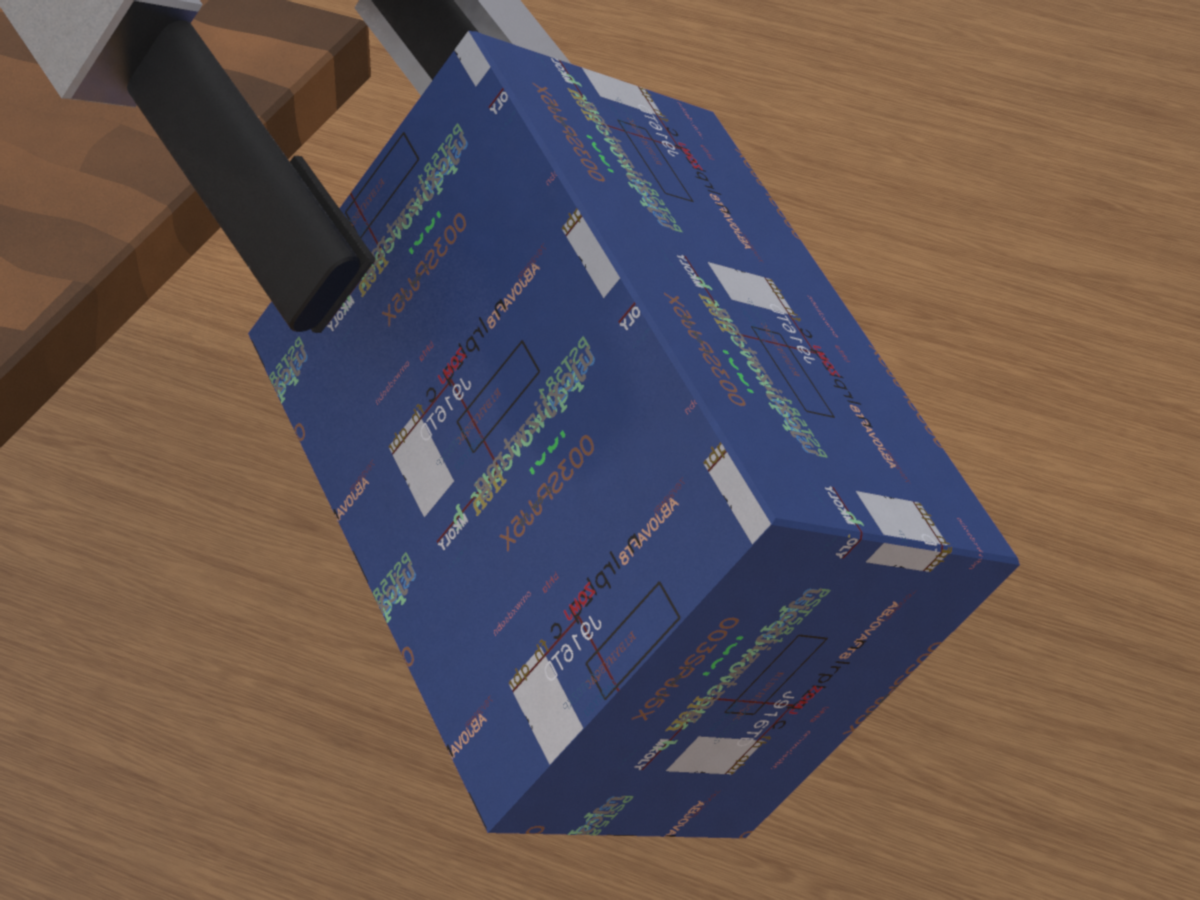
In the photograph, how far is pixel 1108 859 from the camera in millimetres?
1440

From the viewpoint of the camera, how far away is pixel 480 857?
56.44 inches

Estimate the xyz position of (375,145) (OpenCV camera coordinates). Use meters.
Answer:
(-0.188, -0.255, 2.008)

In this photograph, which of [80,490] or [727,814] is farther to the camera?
[80,490]

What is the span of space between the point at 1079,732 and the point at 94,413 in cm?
73.6

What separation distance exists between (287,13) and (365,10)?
39.0 centimetres

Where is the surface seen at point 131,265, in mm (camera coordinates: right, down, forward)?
(-157, -62, 802)

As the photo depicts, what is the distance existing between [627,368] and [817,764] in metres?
0.090

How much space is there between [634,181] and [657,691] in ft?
0.309

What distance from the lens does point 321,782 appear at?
1476 millimetres

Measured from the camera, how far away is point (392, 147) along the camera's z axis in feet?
1.444

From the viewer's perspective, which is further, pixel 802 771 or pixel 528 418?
pixel 802 771

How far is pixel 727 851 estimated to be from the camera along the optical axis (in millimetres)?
1440

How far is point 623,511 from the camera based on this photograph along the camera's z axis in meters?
0.386

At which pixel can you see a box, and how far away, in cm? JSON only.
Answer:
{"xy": [620, 459], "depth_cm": 38.8}

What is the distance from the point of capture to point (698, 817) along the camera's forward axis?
1.407 feet

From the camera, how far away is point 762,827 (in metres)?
1.455
